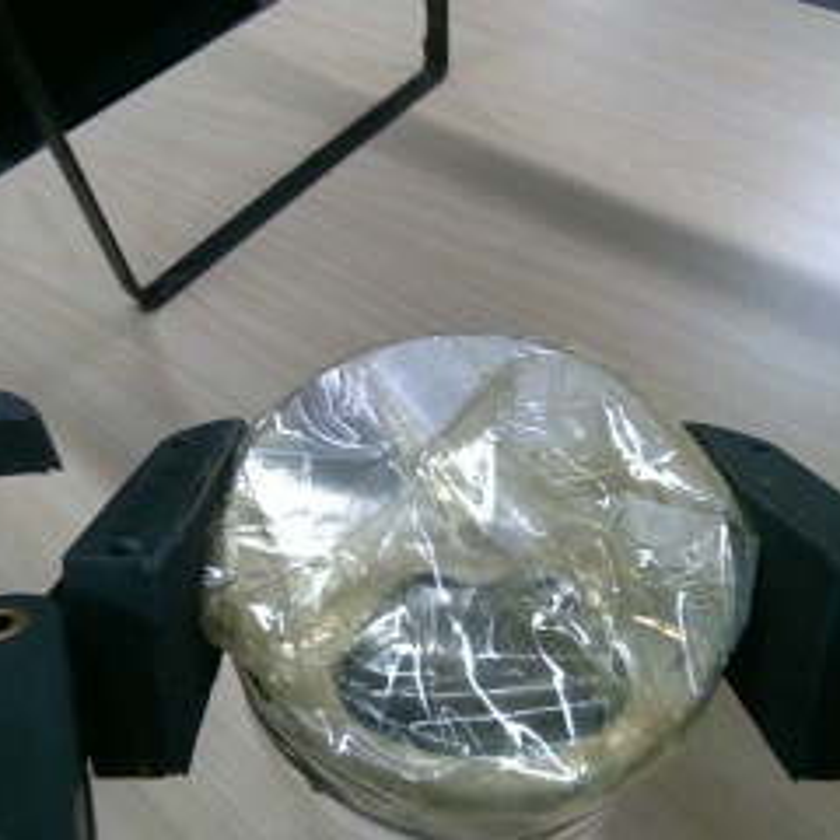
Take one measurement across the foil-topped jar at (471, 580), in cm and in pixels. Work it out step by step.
Real size ~ 5.3 cm
Edges: (297, 391), (646, 769)
Size in the image = sqrt((646 - 297)**2 + (769 - 391)**2) = 514 px
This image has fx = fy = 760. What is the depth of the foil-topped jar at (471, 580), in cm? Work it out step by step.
Depth = focal length * real size / size in the image = 760 * 5.3 / 514 = 7.8 cm
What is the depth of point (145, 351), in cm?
29.3
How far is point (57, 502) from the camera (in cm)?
25.7
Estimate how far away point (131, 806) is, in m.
0.201
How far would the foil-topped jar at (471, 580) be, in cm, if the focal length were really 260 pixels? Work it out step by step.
Depth = focal length * real size / size in the image = 260 * 5.3 / 514 = 2.7 cm
